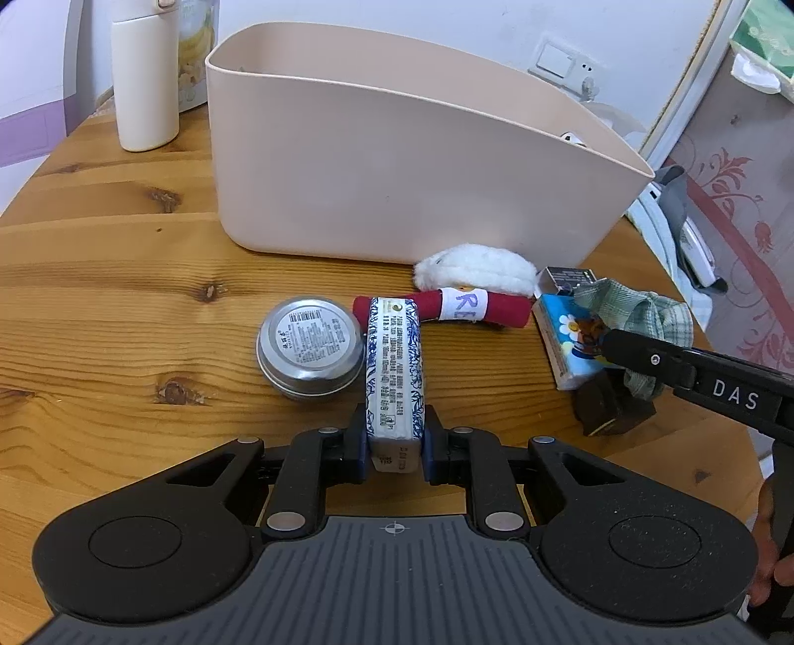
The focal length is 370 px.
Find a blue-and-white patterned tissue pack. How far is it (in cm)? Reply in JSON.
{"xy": [394, 367], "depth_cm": 13.2}
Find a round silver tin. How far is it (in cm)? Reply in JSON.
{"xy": [310, 348], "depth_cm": 16.4}
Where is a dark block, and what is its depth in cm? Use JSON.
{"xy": [610, 407], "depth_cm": 17.9}
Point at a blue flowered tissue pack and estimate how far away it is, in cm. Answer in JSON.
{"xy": [570, 343], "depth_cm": 21.1}
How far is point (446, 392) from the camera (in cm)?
19.3
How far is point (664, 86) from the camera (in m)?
0.54
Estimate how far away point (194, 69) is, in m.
0.29
